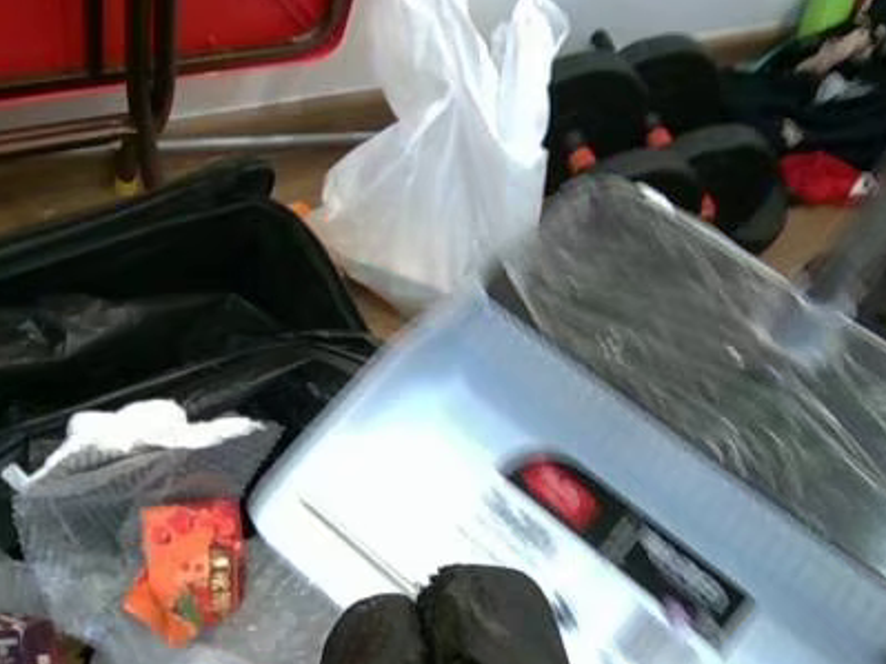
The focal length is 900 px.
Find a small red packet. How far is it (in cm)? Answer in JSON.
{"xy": [189, 587], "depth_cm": 62.6}
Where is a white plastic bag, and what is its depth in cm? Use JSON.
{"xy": [420, 205], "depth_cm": 92.5}
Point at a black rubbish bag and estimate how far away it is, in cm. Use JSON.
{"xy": [194, 294], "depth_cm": 64.8}
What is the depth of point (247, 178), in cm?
63.7
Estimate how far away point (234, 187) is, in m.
0.63
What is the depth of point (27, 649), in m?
0.58
